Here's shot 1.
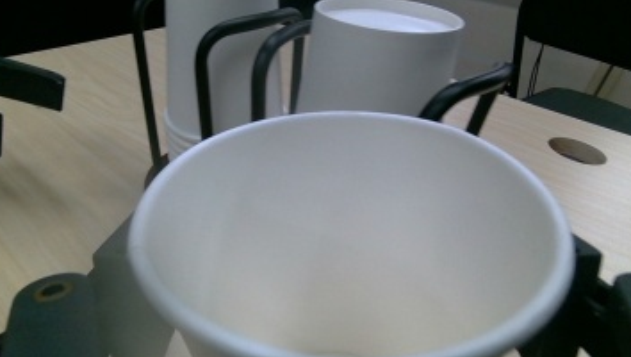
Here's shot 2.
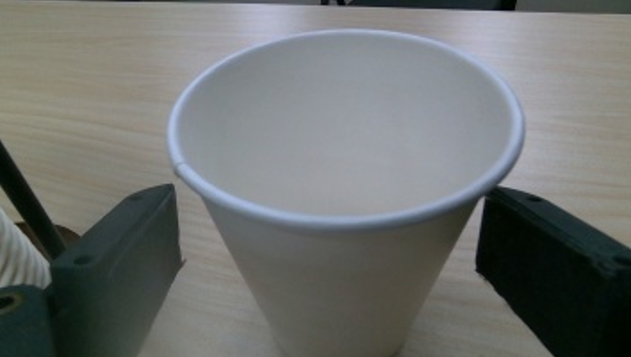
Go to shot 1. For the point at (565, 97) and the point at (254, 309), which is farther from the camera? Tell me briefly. the point at (565, 97)
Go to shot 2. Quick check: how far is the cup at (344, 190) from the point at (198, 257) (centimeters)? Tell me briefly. Looks like 7.4cm.
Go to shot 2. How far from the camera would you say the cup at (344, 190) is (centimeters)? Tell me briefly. It's 13.8cm away.
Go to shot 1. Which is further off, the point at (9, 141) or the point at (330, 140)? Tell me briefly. My answer is the point at (9, 141).
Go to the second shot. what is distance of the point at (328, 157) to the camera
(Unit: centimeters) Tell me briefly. 13.3cm.
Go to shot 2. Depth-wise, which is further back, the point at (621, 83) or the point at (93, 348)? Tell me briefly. That would be the point at (621, 83).
